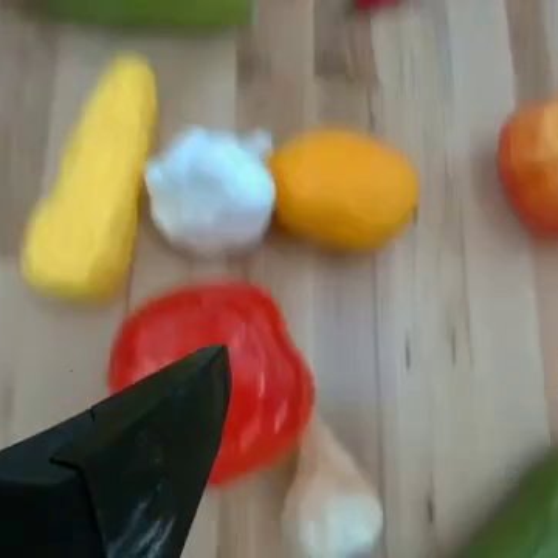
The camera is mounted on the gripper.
Q: pointing line of jaws within 0.029 m of the glossy red tomato at pixel (210, 315)
Yes or no?
A: no
